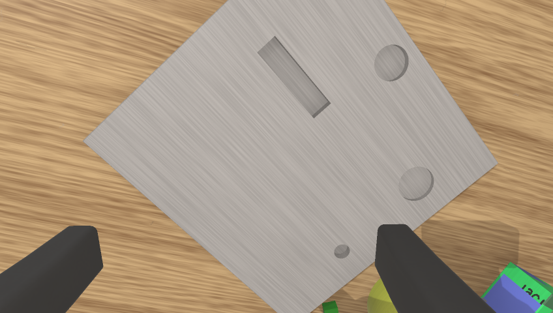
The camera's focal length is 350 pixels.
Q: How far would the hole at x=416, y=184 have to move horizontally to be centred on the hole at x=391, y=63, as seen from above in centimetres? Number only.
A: 8.4
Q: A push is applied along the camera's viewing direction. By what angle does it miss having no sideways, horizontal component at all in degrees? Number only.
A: 17
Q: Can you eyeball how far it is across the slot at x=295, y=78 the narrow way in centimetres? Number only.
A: 1.4
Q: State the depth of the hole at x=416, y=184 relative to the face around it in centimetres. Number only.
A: 0.3
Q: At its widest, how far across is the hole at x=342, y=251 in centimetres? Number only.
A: 1.1
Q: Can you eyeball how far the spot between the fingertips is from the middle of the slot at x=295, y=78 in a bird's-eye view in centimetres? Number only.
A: 5.6
